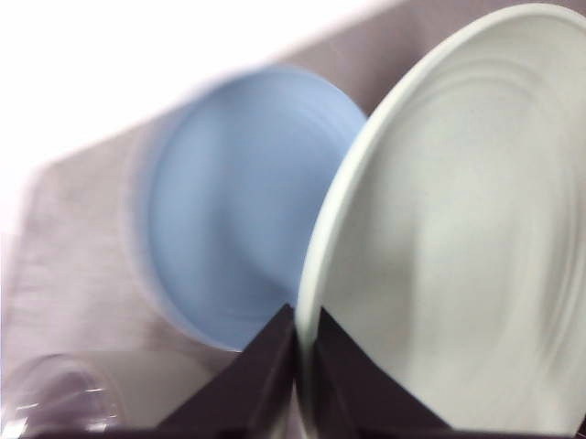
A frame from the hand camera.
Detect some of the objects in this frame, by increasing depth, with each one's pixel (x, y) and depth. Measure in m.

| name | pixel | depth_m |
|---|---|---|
| blue bowl | [233, 193] | 0.295 |
| clear glass cup | [193, 372] | 0.393 |

